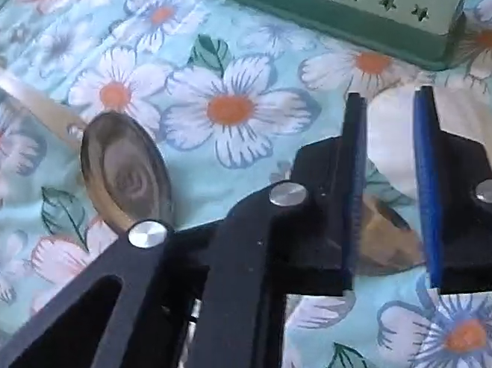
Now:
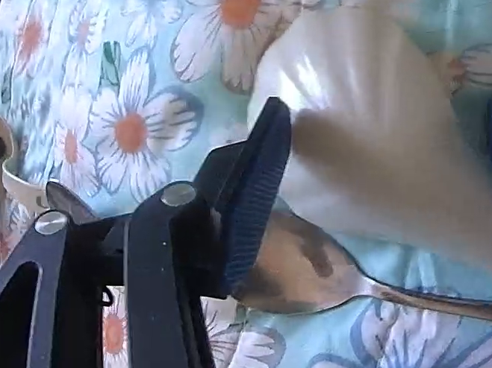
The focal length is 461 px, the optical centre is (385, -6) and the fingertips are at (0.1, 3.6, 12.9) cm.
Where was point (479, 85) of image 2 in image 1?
out of view
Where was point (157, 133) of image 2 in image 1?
[266, 117]
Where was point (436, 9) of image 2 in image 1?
out of view
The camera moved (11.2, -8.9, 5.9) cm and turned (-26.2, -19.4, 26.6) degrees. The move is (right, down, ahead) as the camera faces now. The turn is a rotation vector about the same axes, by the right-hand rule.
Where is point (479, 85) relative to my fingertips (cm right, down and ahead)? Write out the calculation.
Same point in image 1: out of view, so can't triangulate
Depth ~ 11.6 cm
Right of the camera ~ 2.5 cm
Down from the camera ~ 2.4 cm
Offset = (right, down, depth) - fingertips = (2.5, 2.4, 11.6) - (0.1, 3.6, 12.9) = (2.4, -1.2, -1.3) cm
Between the fingers? maybe
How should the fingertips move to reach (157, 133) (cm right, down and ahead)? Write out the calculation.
Same point in image 1: (266, 117)
Lens distortion: too large to triangulate
Depth ~ 15.5 cm
Right of the camera ~ -8.7 cm
Down from the camera ~ 5.3 cm
Offset = (right, down, depth) - fingertips = (-8.7, 5.3, 15.5) - (0.1, 3.6, 12.9) = (-8.8, 1.7, 2.6) cm
Between the fingers? no
